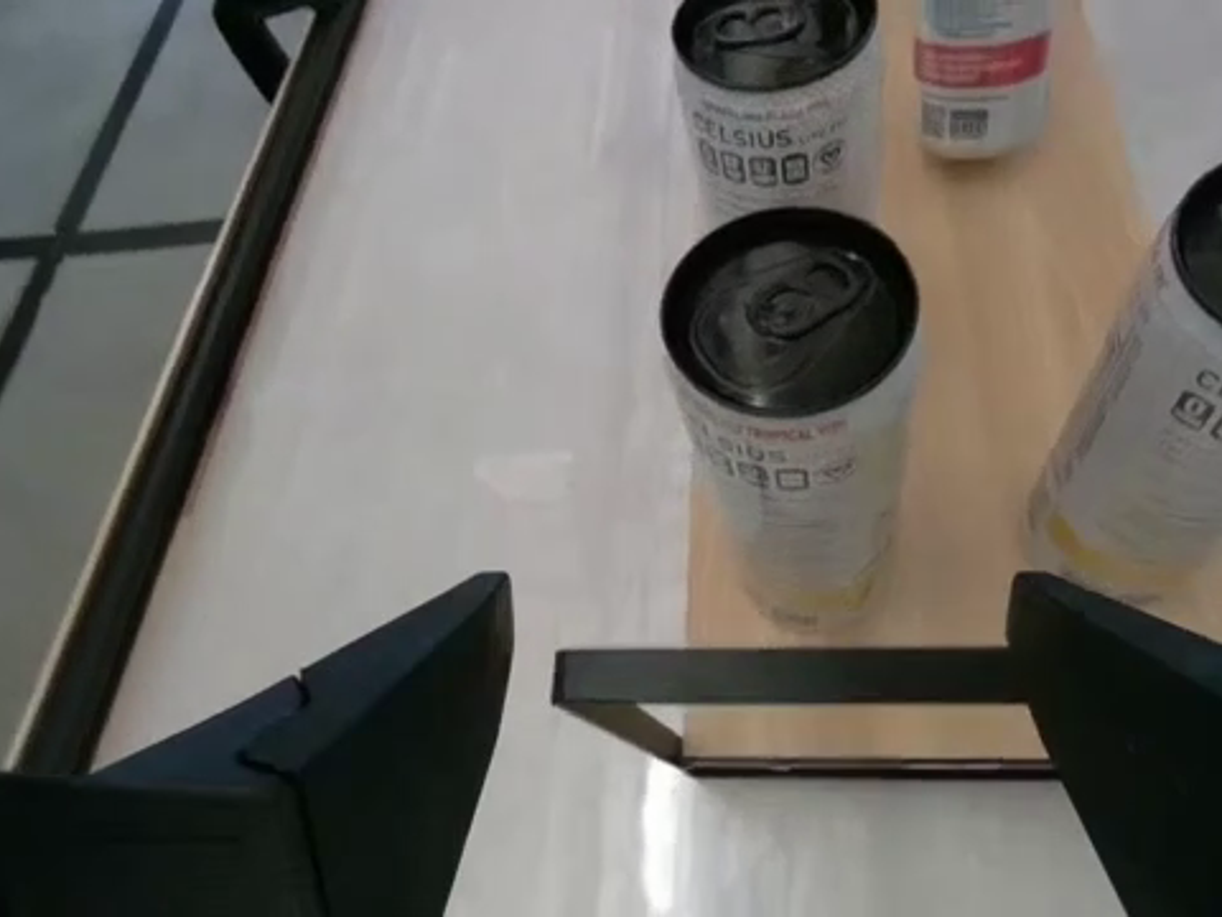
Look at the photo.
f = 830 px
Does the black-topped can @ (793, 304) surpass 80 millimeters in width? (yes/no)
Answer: no
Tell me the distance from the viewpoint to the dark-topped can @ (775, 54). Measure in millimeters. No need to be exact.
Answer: 209
